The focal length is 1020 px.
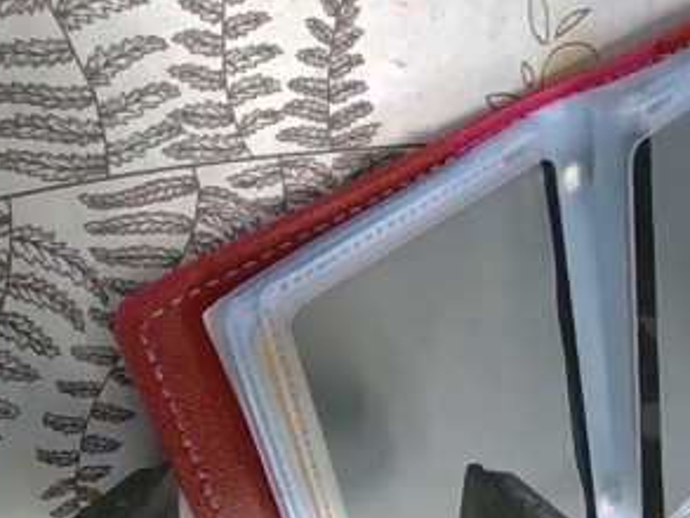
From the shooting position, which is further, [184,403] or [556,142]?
[556,142]

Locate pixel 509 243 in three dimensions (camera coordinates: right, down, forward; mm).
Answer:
(26, -2, 164)

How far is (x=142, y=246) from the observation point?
5.38 inches

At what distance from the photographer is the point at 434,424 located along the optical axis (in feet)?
0.538

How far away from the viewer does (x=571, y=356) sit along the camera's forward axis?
180 millimetres

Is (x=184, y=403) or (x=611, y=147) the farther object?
(x=611, y=147)

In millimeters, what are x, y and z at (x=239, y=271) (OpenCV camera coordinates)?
(-15, 2, 140)

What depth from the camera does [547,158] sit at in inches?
6.49

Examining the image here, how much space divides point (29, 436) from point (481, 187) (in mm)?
76

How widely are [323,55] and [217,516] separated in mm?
68

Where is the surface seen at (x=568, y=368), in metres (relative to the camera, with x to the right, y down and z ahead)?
(0.040, 0.020, 0.180)

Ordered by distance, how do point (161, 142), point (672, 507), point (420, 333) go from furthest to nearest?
1. point (672, 507)
2. point (420, 333)
3. point (161, 142)

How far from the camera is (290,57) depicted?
0.141 m

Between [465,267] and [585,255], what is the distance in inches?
1.01

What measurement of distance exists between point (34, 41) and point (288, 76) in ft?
0.115

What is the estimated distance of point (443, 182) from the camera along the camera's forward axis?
15.5 cm

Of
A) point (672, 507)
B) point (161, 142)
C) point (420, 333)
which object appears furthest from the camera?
point (672, 507)

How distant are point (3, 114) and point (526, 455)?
10.7 cm

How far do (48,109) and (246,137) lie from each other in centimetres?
2.8

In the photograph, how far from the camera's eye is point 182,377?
0.455ft

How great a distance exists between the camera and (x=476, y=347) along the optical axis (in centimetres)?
16.5

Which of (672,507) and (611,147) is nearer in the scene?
(611,147)

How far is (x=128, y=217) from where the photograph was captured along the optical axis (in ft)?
0.441
